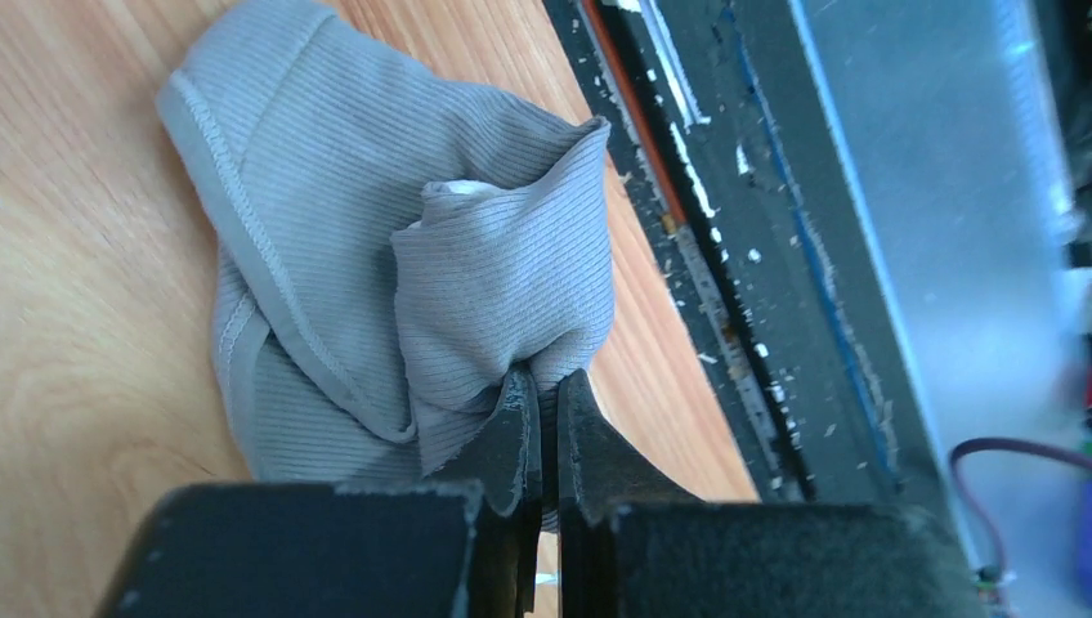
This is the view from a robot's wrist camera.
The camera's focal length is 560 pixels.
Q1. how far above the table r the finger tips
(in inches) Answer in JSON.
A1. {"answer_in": 1.0}

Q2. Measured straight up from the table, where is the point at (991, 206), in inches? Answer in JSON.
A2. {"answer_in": 0.0}

